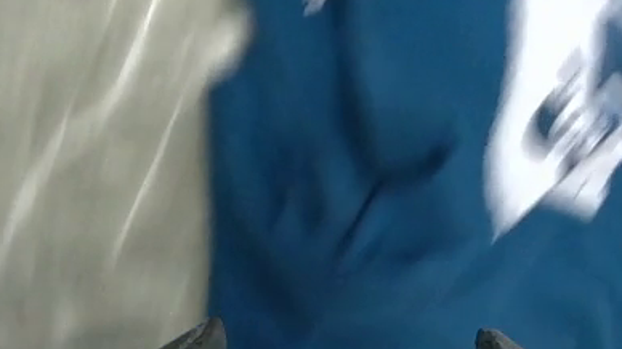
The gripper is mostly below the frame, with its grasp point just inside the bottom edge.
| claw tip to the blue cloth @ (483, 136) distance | 0.18 m |
